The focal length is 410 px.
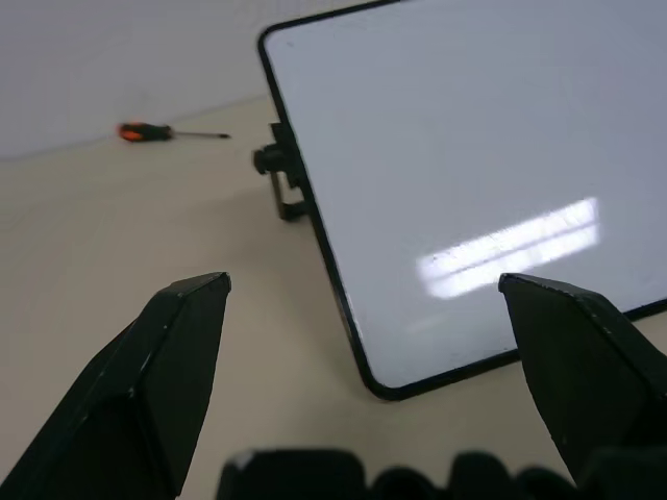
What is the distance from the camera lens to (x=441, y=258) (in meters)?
0.18

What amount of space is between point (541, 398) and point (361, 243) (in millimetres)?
108

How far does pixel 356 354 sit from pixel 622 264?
130mm

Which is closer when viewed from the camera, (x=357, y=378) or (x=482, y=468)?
(x=482, y=468)

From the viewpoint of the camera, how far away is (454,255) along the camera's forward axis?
183mm

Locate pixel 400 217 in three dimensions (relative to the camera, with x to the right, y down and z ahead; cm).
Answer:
(3.1, -1.7, 18.7)

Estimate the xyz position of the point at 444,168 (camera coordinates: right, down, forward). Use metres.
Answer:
(0.053, -0.041, 0.195)

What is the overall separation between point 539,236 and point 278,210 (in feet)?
0.53

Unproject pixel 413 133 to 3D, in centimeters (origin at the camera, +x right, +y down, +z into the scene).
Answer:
(3.9, -5.9, 20.0)

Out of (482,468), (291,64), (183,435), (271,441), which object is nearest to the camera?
(482,468)

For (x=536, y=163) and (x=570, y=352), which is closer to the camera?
(x=570, y=352)

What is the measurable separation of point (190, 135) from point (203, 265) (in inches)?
9.49

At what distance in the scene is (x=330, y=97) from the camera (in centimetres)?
20.5

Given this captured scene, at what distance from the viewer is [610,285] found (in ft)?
0.60

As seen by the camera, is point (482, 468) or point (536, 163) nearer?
point (482, 468)

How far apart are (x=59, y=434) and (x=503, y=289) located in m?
0.10

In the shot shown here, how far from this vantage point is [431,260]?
18.2cm

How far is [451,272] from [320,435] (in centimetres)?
8.8

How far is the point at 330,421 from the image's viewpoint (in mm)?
169

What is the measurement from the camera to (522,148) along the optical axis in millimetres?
201

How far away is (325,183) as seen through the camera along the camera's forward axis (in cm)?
19.0

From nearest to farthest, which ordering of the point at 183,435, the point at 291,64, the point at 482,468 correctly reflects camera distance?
the point at 482,468
the point at 183,435
the point at 291,64

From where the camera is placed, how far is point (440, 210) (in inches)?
7.43
